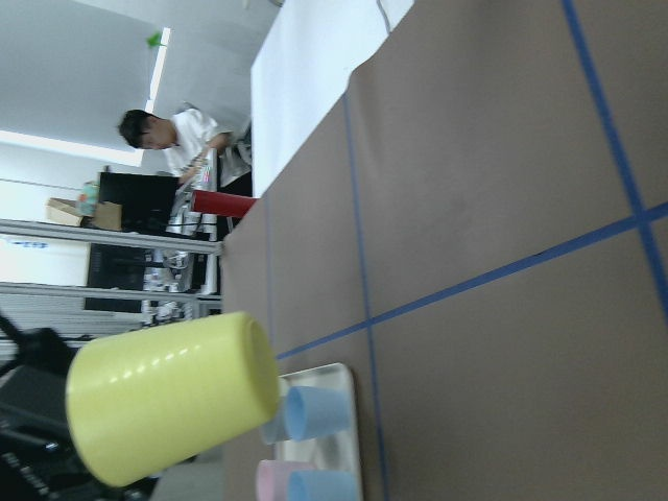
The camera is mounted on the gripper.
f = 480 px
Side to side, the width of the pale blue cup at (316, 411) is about 6.5 cm.
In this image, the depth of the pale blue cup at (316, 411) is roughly 66.0 cm.
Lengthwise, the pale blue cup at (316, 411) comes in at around 9.7 cm.
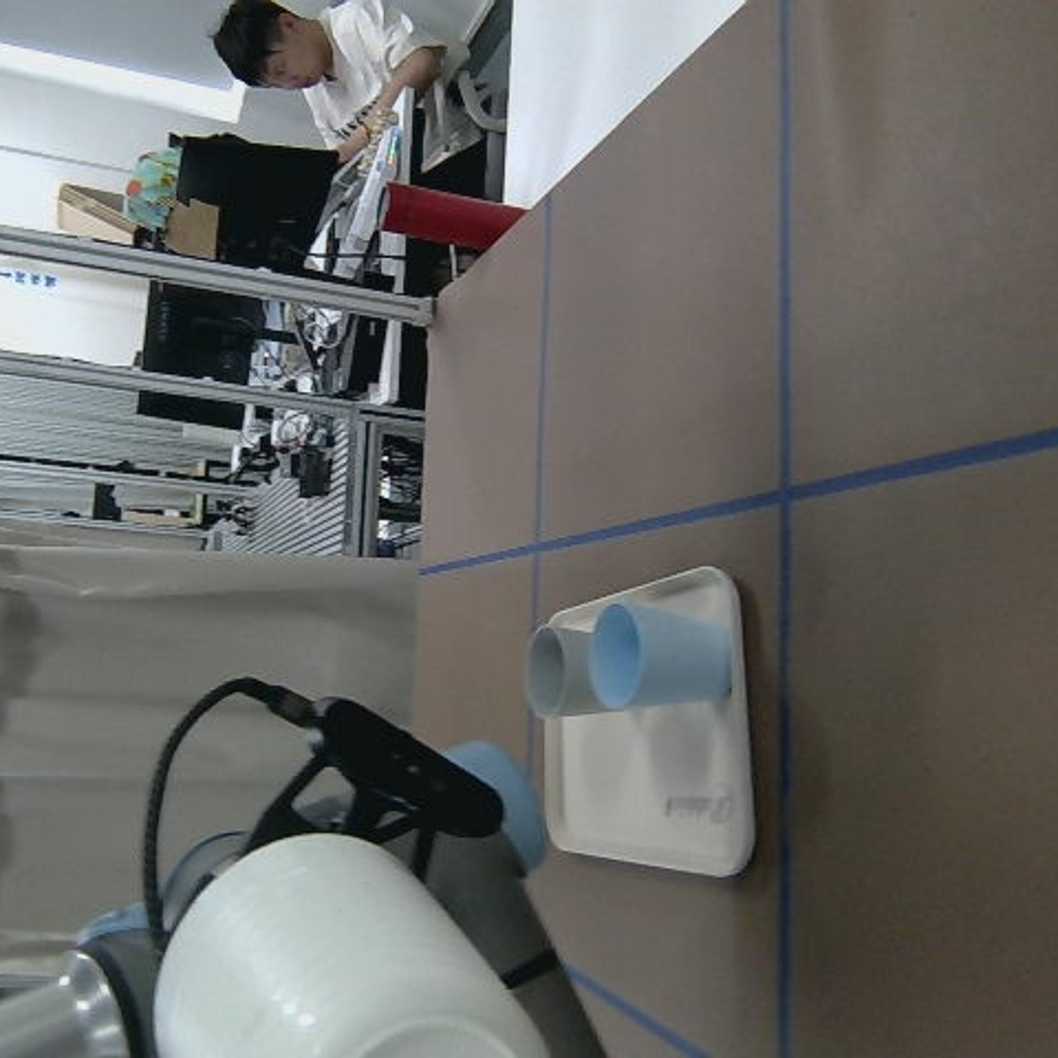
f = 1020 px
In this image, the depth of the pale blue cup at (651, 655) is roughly 70.3 cm.
